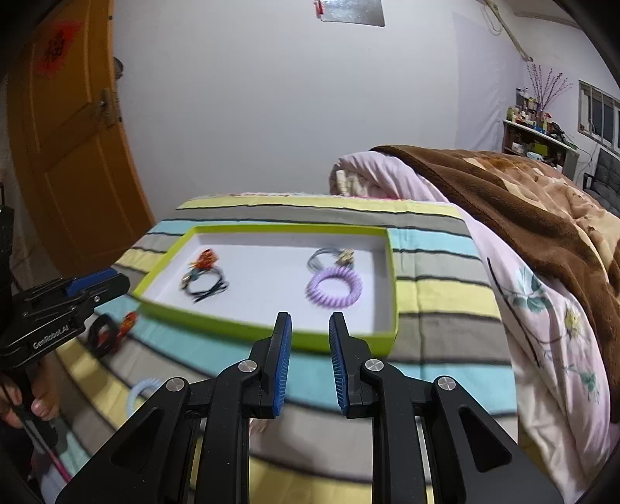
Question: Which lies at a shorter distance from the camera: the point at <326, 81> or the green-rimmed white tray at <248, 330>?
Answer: the green-rimmed white tray at <248, 330>

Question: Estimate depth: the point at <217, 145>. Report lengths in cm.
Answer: roughly 110.1 centimeters

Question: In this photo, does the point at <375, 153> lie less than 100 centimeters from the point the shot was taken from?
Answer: yes

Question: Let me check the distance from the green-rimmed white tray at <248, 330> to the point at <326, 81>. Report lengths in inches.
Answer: roughly 51.5 inches

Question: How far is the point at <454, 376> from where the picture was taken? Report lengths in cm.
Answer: roughly 15.1 centimeters

